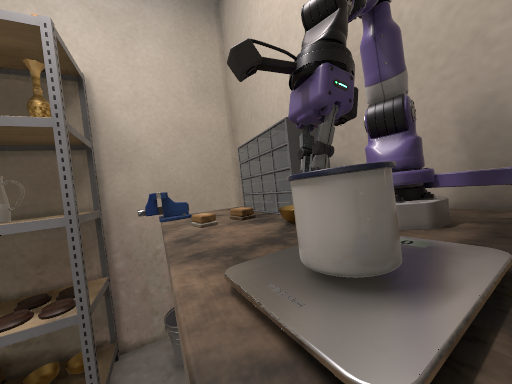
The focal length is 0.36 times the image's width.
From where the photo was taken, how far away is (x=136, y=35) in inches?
55.17

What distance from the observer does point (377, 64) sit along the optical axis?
1.220 ft

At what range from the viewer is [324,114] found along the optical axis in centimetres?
20.1

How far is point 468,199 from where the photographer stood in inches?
18.01

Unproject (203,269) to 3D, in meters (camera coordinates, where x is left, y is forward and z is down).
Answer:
(0.069, 0.267, 0.103)

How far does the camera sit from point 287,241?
355 mm

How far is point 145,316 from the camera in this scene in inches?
54.03

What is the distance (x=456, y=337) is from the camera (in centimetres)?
9.8

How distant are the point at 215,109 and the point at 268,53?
2.193 feet

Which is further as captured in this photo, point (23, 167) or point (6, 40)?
point (23, 167)

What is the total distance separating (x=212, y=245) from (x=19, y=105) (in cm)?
157.0

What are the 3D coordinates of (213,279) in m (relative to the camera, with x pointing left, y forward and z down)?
(0.049, 0.233, 0.101)

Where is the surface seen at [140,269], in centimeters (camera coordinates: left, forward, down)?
(78.3, 136.8, 52.5)

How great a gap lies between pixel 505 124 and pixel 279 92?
0.84m

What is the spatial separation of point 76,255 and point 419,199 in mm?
1214

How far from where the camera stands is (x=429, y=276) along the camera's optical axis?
0.15 m

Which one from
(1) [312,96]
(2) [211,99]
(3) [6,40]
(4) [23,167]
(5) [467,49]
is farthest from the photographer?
(2) [211,99]

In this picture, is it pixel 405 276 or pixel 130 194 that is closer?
pixel 405 276

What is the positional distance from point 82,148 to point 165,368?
4.602ft

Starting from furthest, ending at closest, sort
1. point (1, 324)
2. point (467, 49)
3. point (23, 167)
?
1. point (23, 167)
2. point (1, 324)
3. point (467, 49)

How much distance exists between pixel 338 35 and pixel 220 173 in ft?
4.84

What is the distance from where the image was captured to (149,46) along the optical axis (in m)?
1.44

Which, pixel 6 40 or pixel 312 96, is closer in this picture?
pixel 312 96
